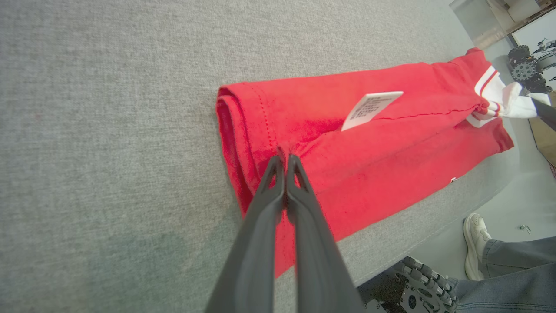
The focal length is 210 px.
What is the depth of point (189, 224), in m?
0.114
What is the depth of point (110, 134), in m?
0.104
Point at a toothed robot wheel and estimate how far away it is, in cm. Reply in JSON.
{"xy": [417, 287], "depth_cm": 41.6}
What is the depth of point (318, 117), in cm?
14.6
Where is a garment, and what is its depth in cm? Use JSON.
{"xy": [369, 144], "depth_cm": 14.7}
